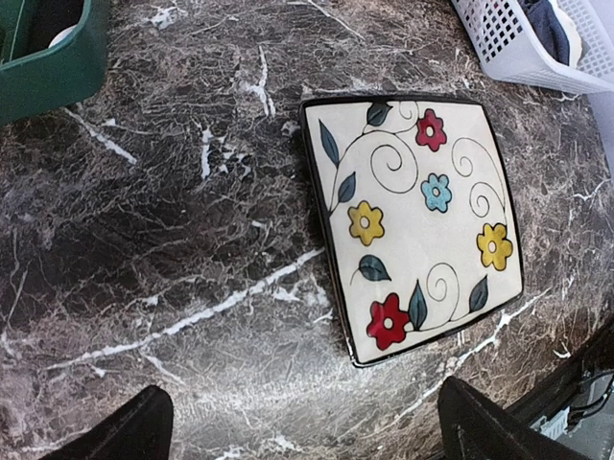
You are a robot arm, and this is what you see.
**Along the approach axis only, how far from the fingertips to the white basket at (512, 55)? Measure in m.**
0.256

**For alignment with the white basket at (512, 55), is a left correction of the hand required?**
no

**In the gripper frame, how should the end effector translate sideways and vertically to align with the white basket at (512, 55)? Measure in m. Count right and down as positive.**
0.224, -0.151

